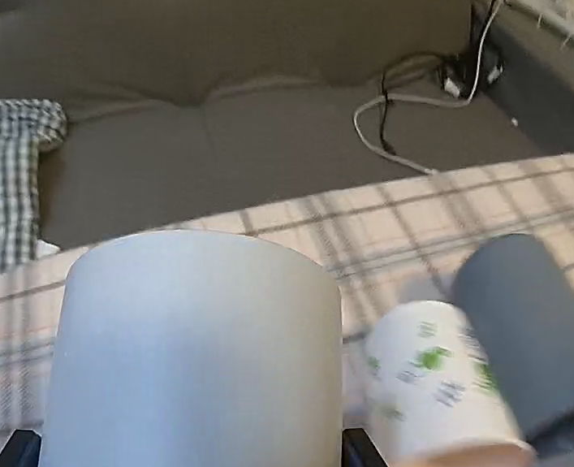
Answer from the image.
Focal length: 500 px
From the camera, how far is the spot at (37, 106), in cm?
72.9 cm.
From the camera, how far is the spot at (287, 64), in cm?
85.9 cm.
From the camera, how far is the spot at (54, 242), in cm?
58.6 cm.
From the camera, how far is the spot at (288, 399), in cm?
8.8 cm.
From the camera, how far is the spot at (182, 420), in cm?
7.9 cm.
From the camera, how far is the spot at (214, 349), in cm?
8.5 cm.
